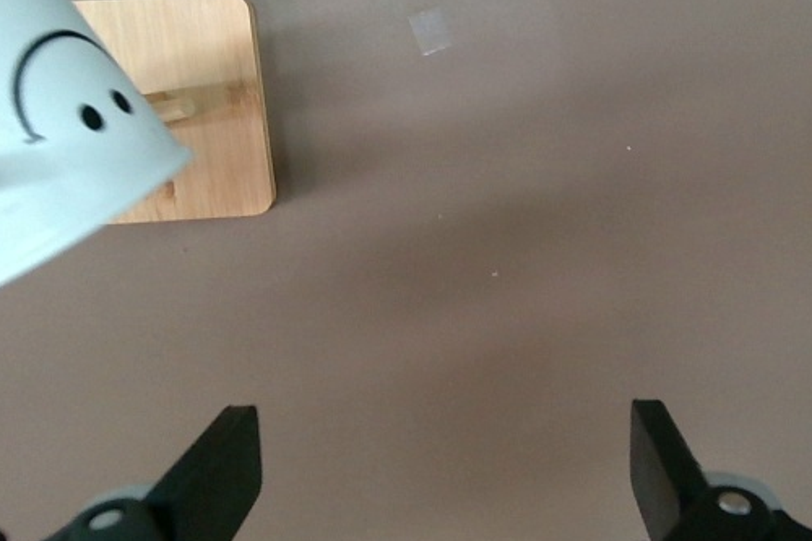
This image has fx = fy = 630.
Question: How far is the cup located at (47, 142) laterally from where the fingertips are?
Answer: left: 13.6 cm

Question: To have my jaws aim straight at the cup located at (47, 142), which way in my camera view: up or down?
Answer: up

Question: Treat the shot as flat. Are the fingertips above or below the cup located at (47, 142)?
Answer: below

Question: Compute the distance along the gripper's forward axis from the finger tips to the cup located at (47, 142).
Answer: 4.8 cm

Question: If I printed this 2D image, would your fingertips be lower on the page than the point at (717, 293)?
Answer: yes

